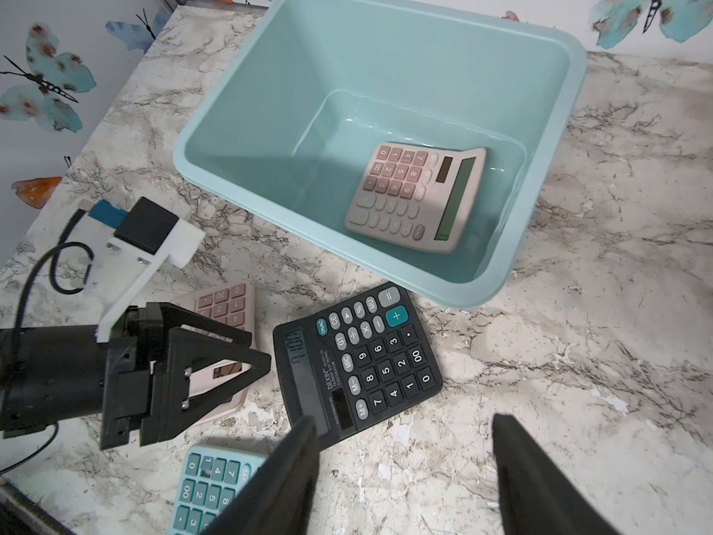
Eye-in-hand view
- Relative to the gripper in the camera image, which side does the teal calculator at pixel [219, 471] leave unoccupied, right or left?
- Right.
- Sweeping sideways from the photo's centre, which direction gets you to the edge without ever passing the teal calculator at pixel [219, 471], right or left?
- Right.
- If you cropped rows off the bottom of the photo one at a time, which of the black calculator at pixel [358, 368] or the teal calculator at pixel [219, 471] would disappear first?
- The teal calculator.
